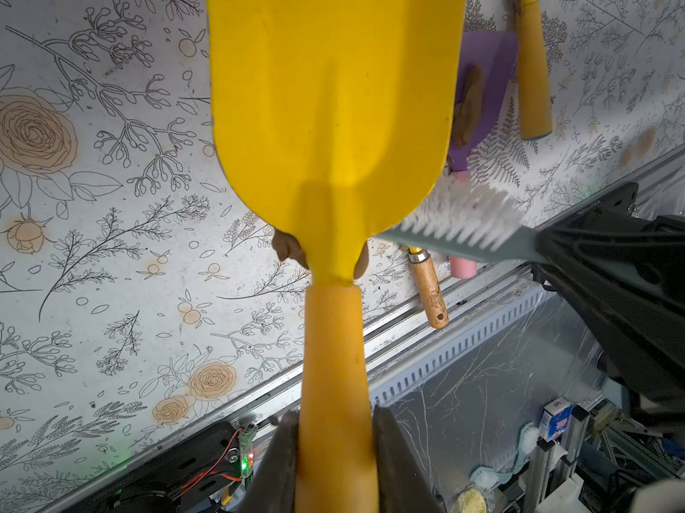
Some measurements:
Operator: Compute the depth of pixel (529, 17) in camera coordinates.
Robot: 25.0cm.
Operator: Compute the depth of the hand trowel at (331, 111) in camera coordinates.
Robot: 8.7cm.
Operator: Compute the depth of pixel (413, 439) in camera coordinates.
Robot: 42.8cm.
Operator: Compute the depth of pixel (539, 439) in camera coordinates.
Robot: 63.5cm.
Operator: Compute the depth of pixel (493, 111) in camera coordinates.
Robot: 27.0cm.
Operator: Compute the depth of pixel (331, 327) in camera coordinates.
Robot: 7.8cm.
